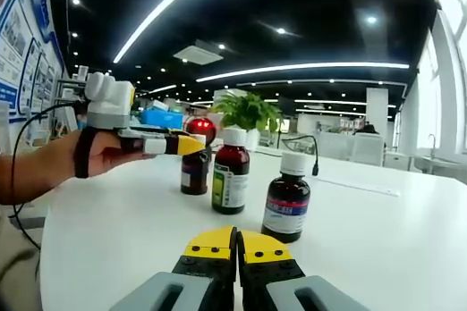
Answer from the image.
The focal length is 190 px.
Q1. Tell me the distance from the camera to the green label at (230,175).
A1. 0.239 metres.

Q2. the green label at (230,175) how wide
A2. 0.045 metres.

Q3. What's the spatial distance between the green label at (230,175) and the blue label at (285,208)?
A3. 0.088 metres.

